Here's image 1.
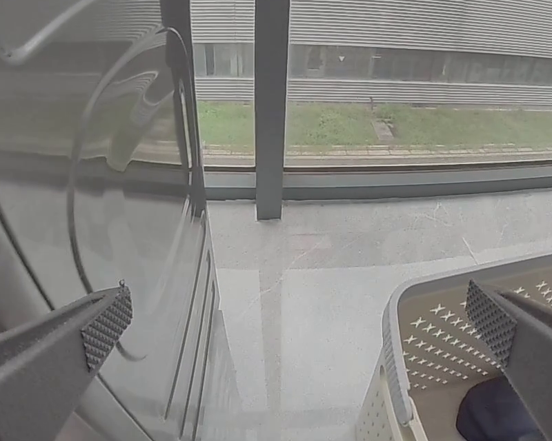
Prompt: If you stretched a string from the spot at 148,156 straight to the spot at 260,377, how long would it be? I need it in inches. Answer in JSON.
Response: {"answer_in": 19.8}

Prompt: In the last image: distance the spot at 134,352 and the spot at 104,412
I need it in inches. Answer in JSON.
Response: {"answer_in": 2.4}

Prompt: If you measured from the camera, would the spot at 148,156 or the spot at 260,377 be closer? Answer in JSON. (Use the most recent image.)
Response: {"answer": "spot at 148,156"}

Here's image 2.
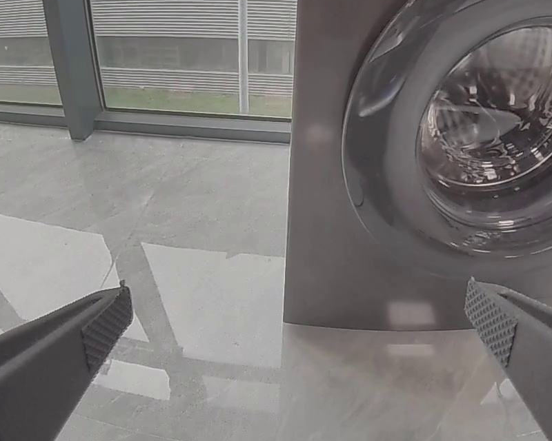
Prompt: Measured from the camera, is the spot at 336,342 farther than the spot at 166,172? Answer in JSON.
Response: {"answer": false}

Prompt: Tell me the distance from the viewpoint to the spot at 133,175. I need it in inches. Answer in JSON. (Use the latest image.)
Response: {"answer_in": 42.3}

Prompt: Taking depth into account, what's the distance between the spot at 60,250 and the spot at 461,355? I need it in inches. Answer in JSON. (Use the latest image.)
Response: {"answer_in": 35.9}

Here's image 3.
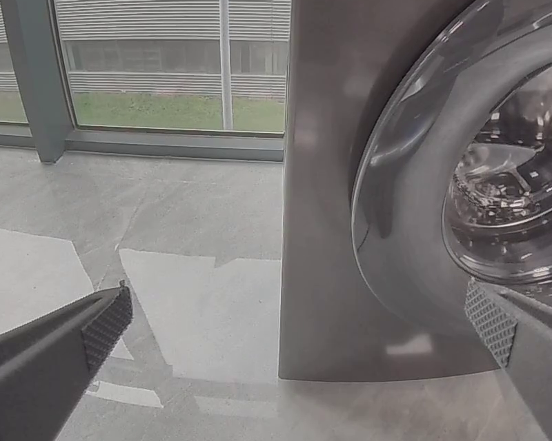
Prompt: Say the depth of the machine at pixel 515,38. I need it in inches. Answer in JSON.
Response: {"answer_in": 7.8}

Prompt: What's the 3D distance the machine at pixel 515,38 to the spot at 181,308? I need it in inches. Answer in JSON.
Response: {"answer_in": 28.6}

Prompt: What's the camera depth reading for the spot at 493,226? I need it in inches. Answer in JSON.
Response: {"answer_in": 17.5}

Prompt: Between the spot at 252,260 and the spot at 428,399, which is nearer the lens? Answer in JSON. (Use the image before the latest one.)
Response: {"answer": "spot at 428,399"}

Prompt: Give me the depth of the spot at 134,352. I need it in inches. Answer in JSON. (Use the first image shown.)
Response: {"answer_in": 11.1}

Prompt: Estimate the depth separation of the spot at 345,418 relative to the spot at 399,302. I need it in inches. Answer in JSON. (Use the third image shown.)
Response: {"answer_in": 7.8}

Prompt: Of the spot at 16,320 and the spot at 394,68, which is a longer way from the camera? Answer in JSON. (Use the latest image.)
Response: {"answer": "spot at 16,320"}

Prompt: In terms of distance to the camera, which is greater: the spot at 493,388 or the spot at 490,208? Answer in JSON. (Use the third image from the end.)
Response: {"answer": "spot at 490,208"}

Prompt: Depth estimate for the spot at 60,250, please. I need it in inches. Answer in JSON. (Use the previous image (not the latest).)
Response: {"answer_in": 32.9}

